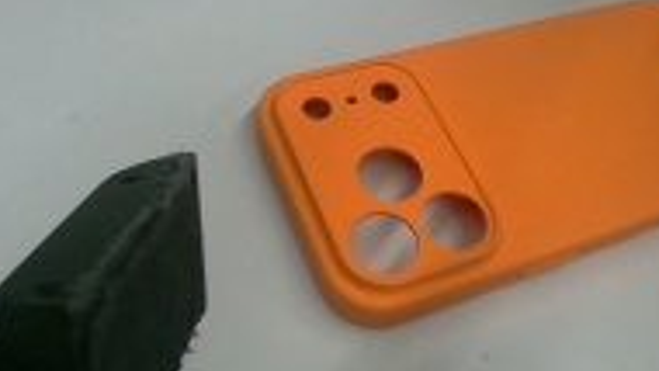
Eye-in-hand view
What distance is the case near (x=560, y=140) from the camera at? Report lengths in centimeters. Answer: Its depth is about 20.6 cm.
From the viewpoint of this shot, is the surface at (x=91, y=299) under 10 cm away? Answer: Yes.
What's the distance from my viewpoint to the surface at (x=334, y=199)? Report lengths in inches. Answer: About 7.4 in from the camera.
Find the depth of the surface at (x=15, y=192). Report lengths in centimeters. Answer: Estimated at 19.7 cm.
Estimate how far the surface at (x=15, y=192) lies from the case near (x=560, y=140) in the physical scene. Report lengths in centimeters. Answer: roughly 14.4 cm
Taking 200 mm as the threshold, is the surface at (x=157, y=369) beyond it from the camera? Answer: No.
